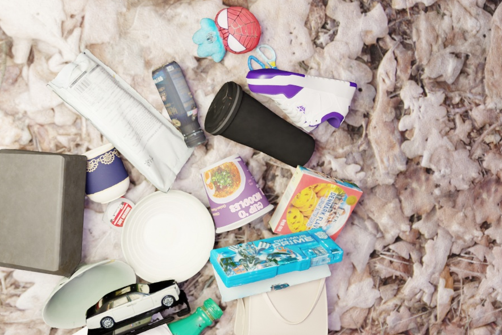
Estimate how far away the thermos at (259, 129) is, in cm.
101.2
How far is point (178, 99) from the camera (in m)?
0.946
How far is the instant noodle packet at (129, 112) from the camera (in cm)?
93.0
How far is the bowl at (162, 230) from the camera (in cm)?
98.3
